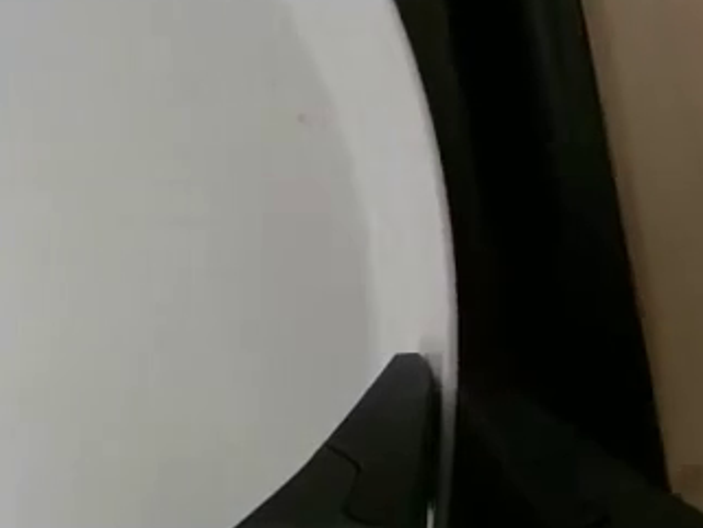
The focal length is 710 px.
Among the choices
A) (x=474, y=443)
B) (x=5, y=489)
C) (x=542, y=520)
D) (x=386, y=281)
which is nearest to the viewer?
(x=542, y=520)

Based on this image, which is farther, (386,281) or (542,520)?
(386,281)

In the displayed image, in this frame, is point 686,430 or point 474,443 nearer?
point 474,443

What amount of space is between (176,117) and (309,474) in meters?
0.093

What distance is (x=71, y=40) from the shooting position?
0.147 metres

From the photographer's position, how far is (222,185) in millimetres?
139

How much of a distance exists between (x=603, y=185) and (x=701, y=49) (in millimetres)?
38

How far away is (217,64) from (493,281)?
0.067 metres

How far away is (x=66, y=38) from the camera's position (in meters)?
0.147

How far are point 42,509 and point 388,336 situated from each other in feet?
0.287

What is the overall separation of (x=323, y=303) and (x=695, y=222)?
7.0 cm

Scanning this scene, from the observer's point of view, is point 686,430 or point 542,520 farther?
point 686,430

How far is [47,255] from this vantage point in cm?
15.3

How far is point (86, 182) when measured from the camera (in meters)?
0.150

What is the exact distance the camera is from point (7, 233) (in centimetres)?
15.5

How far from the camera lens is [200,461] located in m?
0.143

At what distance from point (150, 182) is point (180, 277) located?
20 millimetres

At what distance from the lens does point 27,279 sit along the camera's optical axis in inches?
6.09

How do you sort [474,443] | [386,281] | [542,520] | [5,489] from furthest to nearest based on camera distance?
1. [5,489]
2. [386,281]
3. [474,443]
4. [542,520]

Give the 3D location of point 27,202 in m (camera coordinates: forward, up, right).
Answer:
(0.154, 0.013, -0.070)

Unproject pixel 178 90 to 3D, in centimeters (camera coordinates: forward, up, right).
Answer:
(14.0, 3.4, -3.4)

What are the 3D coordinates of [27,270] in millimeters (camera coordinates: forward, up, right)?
(155, -1, -70)

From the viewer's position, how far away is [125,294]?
14.9 cm
